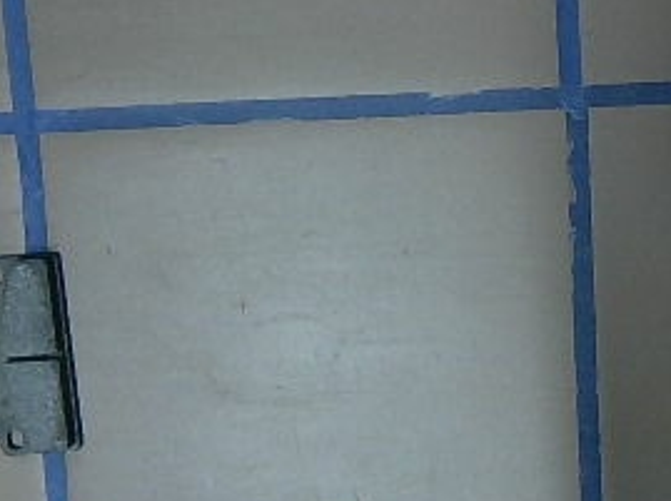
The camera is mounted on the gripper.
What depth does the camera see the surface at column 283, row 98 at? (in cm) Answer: About 51.4 centimeters.
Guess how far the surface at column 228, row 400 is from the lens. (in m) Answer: About 0.535 meters.
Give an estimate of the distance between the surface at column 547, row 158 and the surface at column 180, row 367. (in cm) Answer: About 18.9 centimeters.
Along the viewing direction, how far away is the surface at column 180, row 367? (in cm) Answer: About 53.6 centimeters.
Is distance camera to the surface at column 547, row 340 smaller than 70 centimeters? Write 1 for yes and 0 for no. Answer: 1
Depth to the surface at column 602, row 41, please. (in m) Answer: About 0.492 meters.
